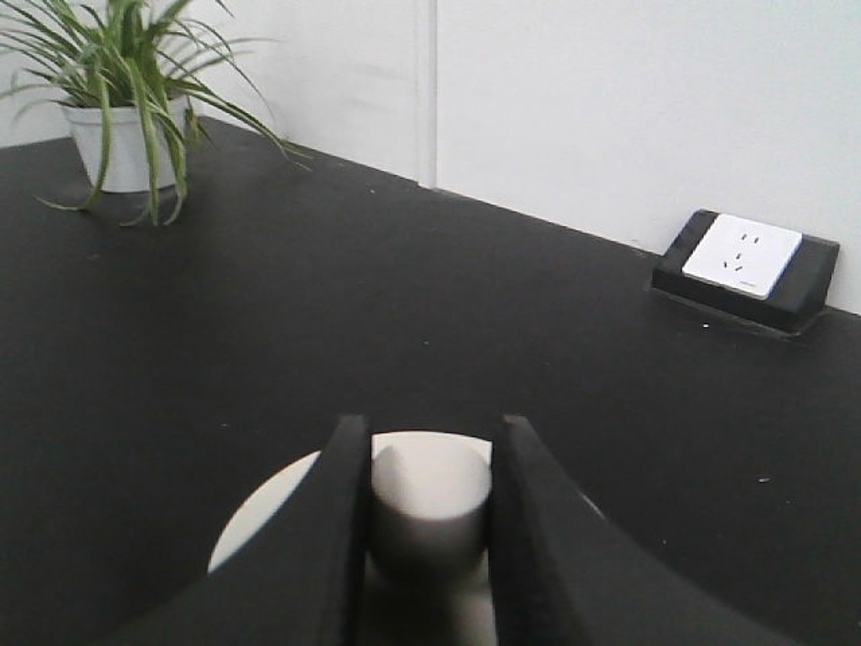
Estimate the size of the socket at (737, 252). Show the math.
Physical size ~ 8.4 cm
Opposite edges: (702, 240), (784, 268)
Apparent size = sqrt((784 - 702)**2 + (268 - 240)**2) = 87 px
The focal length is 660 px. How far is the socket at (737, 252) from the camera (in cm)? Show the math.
Distance from the camera = focal length * physical size / apparent size = 660 * 8.4 / 87 = 63.7 cm
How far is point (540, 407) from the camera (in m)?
0.535
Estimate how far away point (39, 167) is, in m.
1.117
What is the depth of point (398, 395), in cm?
55.1
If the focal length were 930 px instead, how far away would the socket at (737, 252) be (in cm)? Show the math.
Distance from the camera = focal length * physical size / apparent size = 930 * 8.4 / 87 = 89.8 cm
